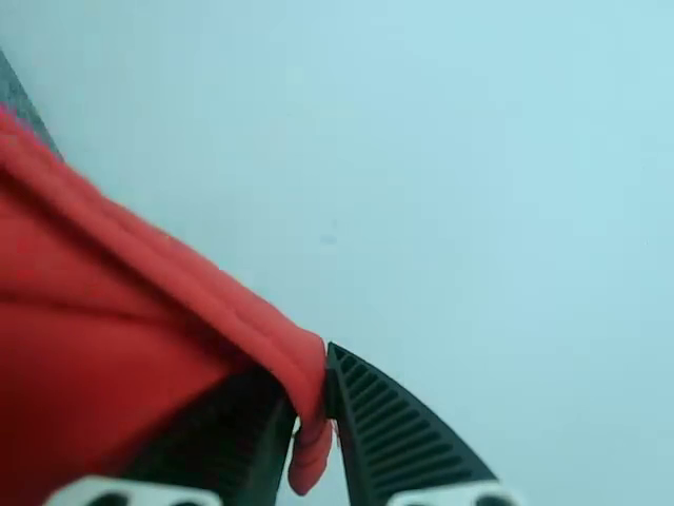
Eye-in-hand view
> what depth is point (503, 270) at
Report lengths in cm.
31.1 cm
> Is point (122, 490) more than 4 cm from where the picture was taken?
yes
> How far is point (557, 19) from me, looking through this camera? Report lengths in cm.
26.3 cm
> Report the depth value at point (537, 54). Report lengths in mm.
269 mm
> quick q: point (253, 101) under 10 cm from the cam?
no
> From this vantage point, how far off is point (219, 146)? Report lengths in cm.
30.4 cm
